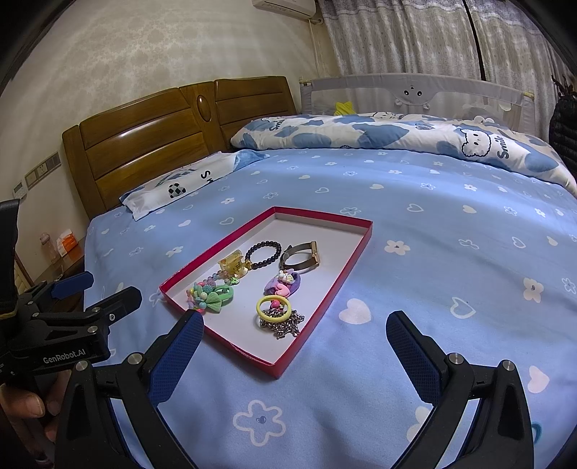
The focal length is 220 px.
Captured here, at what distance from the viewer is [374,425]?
127 millimetres

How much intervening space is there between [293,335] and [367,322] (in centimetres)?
8.2

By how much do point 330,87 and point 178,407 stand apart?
2005mm

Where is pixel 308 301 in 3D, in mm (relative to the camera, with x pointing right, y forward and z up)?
(19, 266, -66)

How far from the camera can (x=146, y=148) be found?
92.9cm

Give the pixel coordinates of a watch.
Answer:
[299, 257]

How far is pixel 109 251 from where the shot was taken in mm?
487

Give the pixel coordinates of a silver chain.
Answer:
[283,325]

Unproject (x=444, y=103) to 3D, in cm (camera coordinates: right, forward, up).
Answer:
(101.9, 99.5, 97.3)

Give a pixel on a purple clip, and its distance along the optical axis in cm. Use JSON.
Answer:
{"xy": [283, 283], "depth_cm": 28.0}

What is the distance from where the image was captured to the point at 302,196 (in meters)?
0.563

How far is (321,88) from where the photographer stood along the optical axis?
1.506 metres

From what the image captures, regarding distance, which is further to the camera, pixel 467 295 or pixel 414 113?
pixel 414 113

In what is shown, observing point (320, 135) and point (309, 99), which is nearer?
point (320, 135)

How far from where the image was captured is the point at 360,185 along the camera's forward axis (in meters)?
0.559

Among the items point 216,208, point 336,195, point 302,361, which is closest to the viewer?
point 302,361

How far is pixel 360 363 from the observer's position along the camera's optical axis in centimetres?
18.3

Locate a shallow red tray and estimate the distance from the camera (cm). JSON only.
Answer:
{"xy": [335, 285], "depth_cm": 25.7}

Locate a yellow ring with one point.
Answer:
(274,307)

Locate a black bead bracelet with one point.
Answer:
(263,254)

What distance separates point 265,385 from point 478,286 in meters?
0.290

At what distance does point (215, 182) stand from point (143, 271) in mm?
589

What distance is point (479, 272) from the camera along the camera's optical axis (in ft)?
0.778
